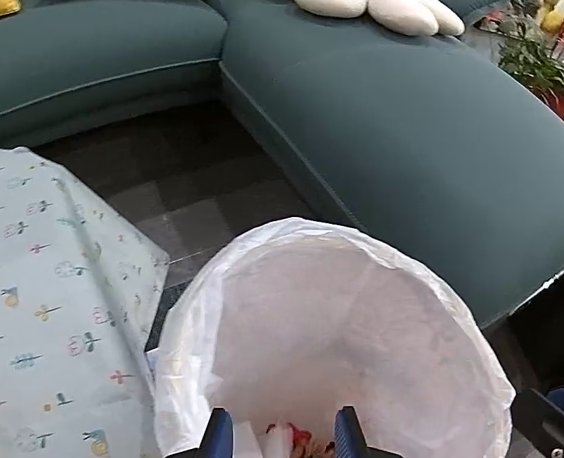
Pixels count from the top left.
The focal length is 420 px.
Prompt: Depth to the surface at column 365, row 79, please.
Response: 69.6 centimetres

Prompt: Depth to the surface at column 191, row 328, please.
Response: 25.7 centimetres

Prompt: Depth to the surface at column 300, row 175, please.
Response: 73.7 centimetres

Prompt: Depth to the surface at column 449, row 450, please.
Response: 28.9 centimetres

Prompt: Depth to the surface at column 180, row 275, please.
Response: 86.9 centimetres

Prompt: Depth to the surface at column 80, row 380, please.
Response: 24.6 centimetres

